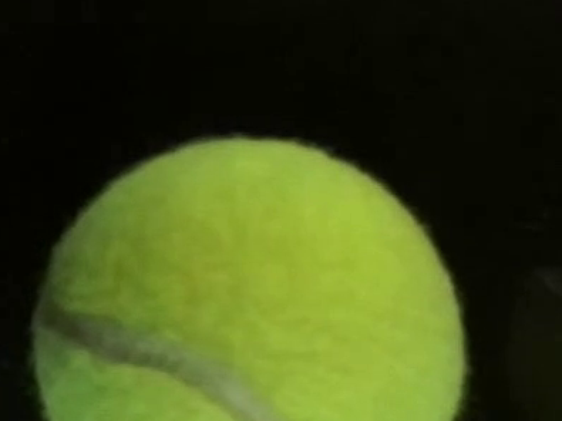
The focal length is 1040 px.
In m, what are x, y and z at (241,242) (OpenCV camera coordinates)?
(-0.006, 0.005, 0.159)

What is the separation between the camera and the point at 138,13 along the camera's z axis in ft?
0.68

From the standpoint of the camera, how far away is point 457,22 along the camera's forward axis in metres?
0.23

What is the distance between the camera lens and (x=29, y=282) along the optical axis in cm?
20.2

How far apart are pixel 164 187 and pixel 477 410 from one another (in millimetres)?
56

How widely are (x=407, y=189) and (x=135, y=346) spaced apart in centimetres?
8.6

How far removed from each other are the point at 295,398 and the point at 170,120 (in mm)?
75

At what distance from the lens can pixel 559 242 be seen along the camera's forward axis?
0.763 ft

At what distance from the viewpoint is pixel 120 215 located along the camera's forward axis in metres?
0.17

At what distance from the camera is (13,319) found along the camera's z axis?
0.659 ft

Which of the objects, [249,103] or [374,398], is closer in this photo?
[374,398]

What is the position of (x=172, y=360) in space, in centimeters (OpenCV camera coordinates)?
(-1.6, 2.2, 15.5)

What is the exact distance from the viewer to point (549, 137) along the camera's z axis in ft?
0.76

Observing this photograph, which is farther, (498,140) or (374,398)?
(498,140)

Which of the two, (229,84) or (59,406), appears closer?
(59,406)

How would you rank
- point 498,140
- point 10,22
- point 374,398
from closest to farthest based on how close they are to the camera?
point 374,398
point 10,22
point 498,140

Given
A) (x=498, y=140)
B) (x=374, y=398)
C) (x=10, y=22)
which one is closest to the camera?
(x=374, y=398)

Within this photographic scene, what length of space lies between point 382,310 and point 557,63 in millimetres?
94

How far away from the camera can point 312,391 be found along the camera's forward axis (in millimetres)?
156

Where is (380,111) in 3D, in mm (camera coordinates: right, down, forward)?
(19, -20, 222)

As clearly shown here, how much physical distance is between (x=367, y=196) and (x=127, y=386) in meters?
0.05

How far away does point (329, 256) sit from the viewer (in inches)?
6.29

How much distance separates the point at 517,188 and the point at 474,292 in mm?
23
